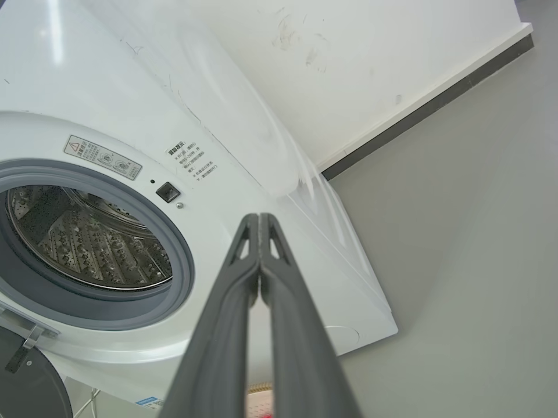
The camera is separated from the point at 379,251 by 0.723m.
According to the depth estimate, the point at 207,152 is 0.304m from the camera.
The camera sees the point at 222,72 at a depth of 0.522m.
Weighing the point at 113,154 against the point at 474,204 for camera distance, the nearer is the point at 113,154.
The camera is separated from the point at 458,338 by 0.499m.
